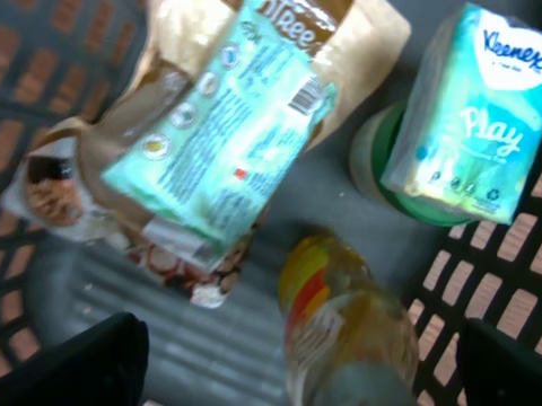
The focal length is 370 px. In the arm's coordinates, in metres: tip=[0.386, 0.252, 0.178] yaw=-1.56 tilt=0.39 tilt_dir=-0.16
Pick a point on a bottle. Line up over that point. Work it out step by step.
Bottle: at (351, 345)
Where the gripper would land: (281, 236)
Error right in the image: about 0.019 m
Error up in the image: about -0.013 m
Image right, in the arm's axes = (cos(yaw), sin(yaw)) = (cos(-1.56), sin(-1.56)) = (0.011, -1.000)
Image up, in the arm's axes = (-sin(yaw), cos(yaw)) = (1.000, 0.011)
Move = error right * image right + error up * image up = 0.019 * (0.011, -1.000) + (-0.013) * (1.000, 0.011) = (-0.013, -0.019) m
New position = tip + move = (0.386, 0.252) + (-0.013, -0.019) = (0.373, 0.233) m
Distance to move = sqrt((-0.013)^2 + (-0.019)^2) = 0.023 m
Already lined up (within 0.02 m)? 0.023 >= 0.02, so no
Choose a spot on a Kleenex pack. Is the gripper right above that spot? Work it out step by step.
Kleenex pack: at (495, 67)
Where the gripper would land: (281, 236)
Error right in the image: about 0.076 m
Error up in the image: about 0.082 m
Image right, in the arm's axes = (cos(yaw), sin(yaw)) = (cos(-1.56), sin(-1.56)) = (0.011, -1.000)
Image up, in the arm's axes = (-sin(yaw), cos(yaw)) = (1.000, 0.011)
Move = error right * image right + error up * image up = 0.076 * (0.011, -1.000) + 0.082 * (1.000, 0.011) = (0.083, -0.075) m
New position = tip + move = (0.386, 0.252) + (0.083, -0.075) = (0.469, 0.177) m
Distance to move = sqrt(0.083^2 + (-0.075)^2) = 0.112 m
Lined up (within 0.02 m)? 0.112 >= 0.02, so no
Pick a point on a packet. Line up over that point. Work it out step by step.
Packet: at (201, 170)
Where the gripper would land: (281, 236)
Error right in the image: about -0.042 m
Error up in the image: about 0.042 m
Image right, in the arm's axes = (cos(yaw), sin(yaw)) = (cos(-1.56), sin(-1.56)) = (0.011, -1.000)
Image up, in the arm's axes = (-sin(yaw), cos(yaw)) = (1.000, 0.011)
Move = error right * image right + error up * image up = -0.042 * (0.011, -1.000) + 0.042 * (1.000, 0.011) = (0.042, 0.042) m
New position = tip + move = (0.386, 0.252) + (0.042, 0.042) = (0.428, 0.294) m
Distance to move = sqrt(0.042^2 + 0.042^2) = 0.059 m
Already lined up (within 0.02 m)? 0.059 >= 0.02, so no
